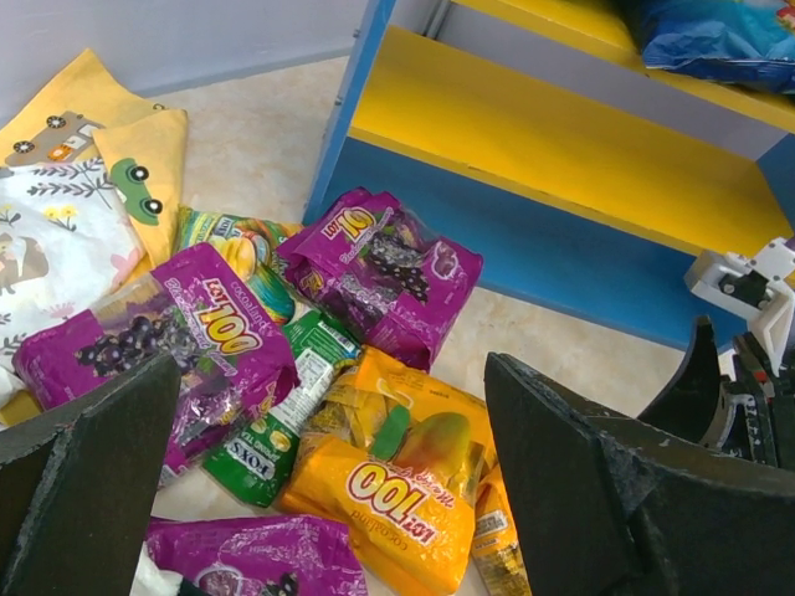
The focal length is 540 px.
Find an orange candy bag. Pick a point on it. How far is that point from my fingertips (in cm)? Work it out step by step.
Where the fingertips would meet: pixel (330, 367), depth ≈ 14.9 cm
Orange candy bag: pixel (396, 456), depth ≈ 37.8 cm
Forward = object depth − fingertip depth = 37.8 − 14.9 = 22.9 cm
Right of the fingertips ≈ 4.7 cm
Down from the fingertips ≈ 9.2 cm
Straight-line distance = √(forward² + right² + down²) = √(22.9² + 4.7² + 9.2²) = 25.1 cm
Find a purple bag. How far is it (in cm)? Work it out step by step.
Pixel: (381, 272)
Edges: (313, 225), (452, 321)
Span in the image = √((452 − 313)² + (321 − 225)²) = 169 px
Real span ≈ 15.1 cm
Distance from the camera = focal length × real span / span in the image = 540 × 15.1 / 169 = 48.2 cm
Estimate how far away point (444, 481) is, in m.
0.36
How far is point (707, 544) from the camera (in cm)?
6.2
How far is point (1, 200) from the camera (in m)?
0.47
